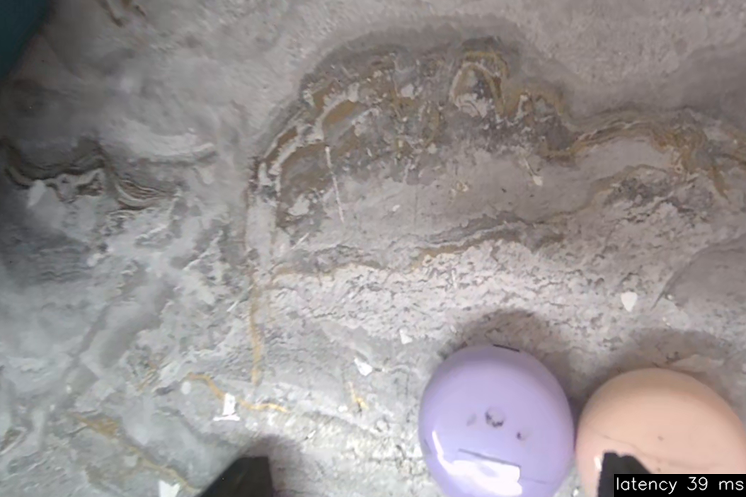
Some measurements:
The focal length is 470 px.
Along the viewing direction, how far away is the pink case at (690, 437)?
About 0.133 m from the camera.
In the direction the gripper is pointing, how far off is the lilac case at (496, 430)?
0.039 m or so.
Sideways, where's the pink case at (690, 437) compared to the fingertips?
Should be 0.070 m to the right.
